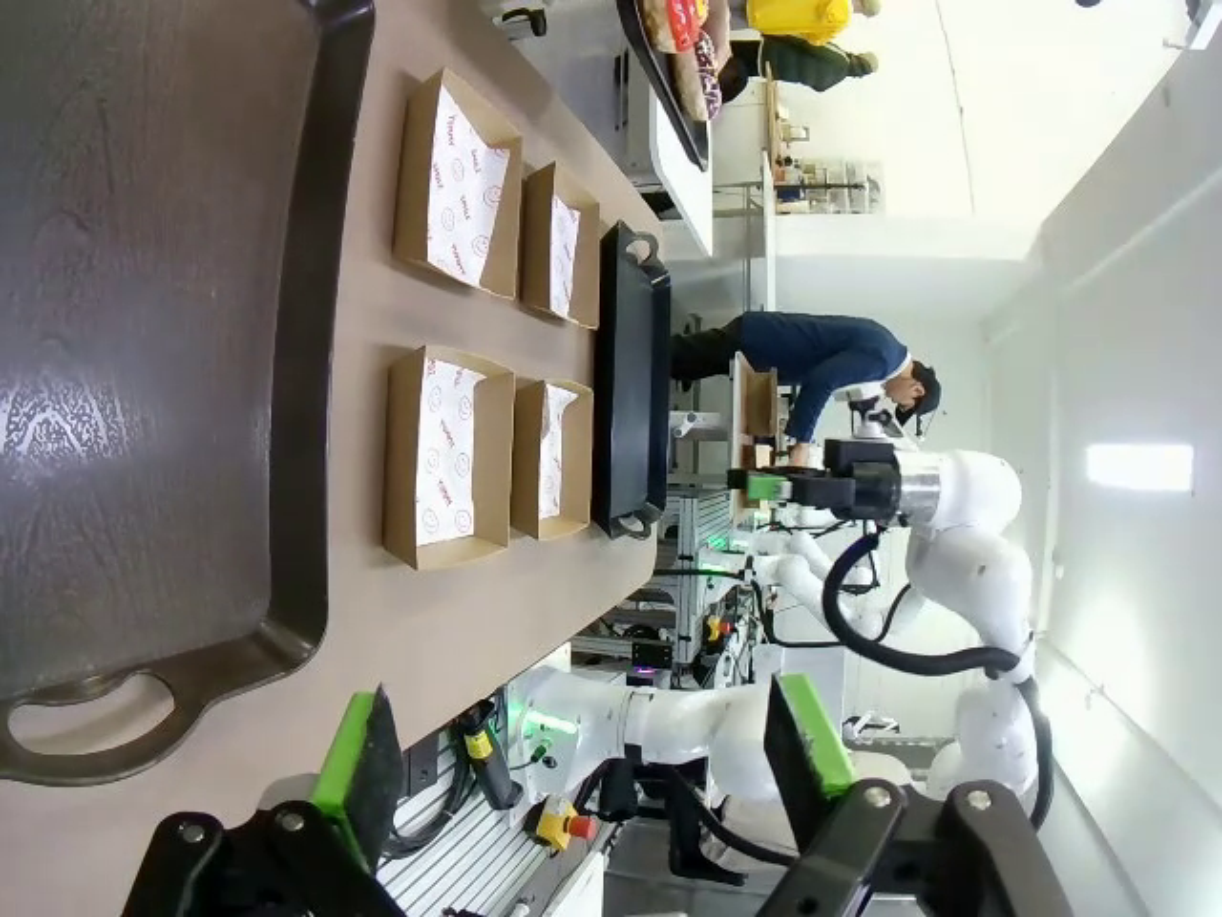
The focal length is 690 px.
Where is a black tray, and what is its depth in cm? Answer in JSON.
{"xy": [176, 151], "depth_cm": 24.6}
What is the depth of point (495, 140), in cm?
51.6
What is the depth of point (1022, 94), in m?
3.302
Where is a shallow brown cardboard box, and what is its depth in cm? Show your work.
Location: (493, 392)
Opposite edges: (444, 565), (453, 349)
Span in pixels = √((453 - 444)² + (565 - 349)²) = 216 px
Physical span ≈ 15.6 cm
Depth = focal length · physical span / span in pixels = 690 · 15.6 / 216 = 49.8 cm
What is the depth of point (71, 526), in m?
0.213
